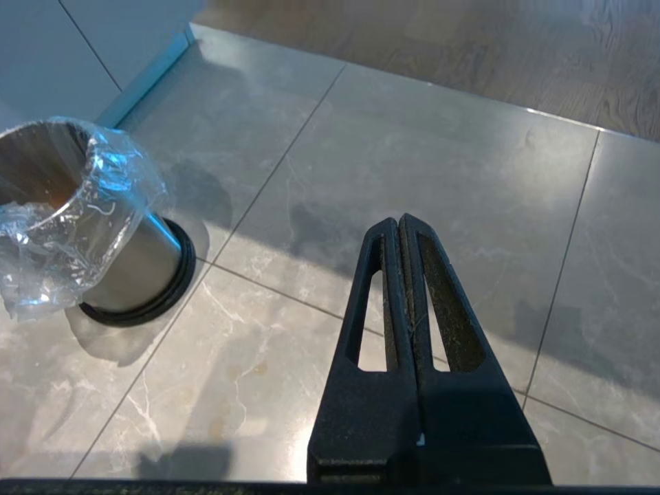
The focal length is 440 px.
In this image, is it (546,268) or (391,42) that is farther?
(391,42)

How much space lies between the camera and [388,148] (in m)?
0.902

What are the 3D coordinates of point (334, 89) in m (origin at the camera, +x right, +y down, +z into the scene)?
(0.012, -0.355, 0.999)

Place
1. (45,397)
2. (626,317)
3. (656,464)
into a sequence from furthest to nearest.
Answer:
(45,397), (626,317), (656,464)

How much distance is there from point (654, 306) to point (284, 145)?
0.743 metres

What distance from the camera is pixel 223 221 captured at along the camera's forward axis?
0.866 metres

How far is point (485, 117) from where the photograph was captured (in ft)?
2.986

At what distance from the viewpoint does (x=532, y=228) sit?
0.773m

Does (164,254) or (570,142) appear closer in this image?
(164,254)

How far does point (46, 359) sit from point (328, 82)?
77.4cm

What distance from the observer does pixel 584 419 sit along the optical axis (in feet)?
2.021

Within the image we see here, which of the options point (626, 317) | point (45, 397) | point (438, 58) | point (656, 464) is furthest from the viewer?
point (438, 58)

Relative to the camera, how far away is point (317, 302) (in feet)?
2.509

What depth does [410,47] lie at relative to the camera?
1037 millimetres

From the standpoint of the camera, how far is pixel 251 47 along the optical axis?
1.098m

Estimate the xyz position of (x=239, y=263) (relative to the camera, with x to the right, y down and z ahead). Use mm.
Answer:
(-162, 30, 820)

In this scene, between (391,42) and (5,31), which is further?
(391,42)

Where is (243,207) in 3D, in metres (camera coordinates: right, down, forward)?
(-0.166, -0.076, 0.876)

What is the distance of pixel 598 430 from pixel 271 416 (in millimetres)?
484

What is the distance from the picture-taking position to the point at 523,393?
0.645m

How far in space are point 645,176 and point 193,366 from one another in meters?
0.887

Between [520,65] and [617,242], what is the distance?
18.48 inches

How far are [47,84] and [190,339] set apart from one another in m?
0.509
